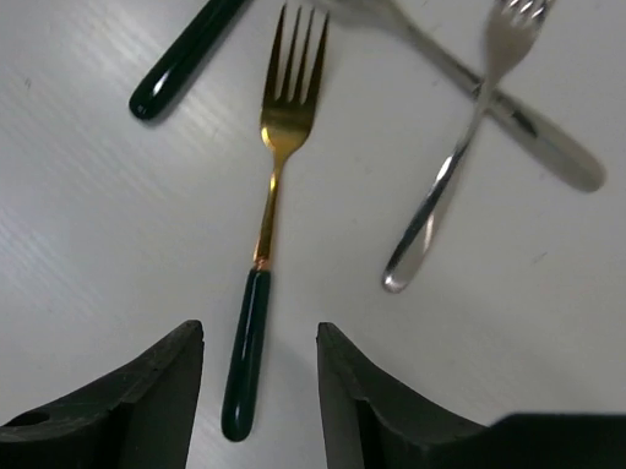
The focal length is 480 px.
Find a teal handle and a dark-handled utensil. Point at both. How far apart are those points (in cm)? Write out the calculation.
Teal handle: at (249, 336), depth ~ 21.9 cm
Dark-handled utensil: at (186, 54), depth ~ 20.0 cm
Difference across the image ~ 12.3 cm
Depth difference = 21.9 - 20.0 = 1.9 cm
Total distance = sqrt(difference across the image**2 + depth difference**2) = sqrt(12.3**2 + 1.9**2) = 12.4 cm
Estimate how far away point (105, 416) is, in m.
0.075
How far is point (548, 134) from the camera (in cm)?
21.2
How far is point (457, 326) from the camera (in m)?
0.226
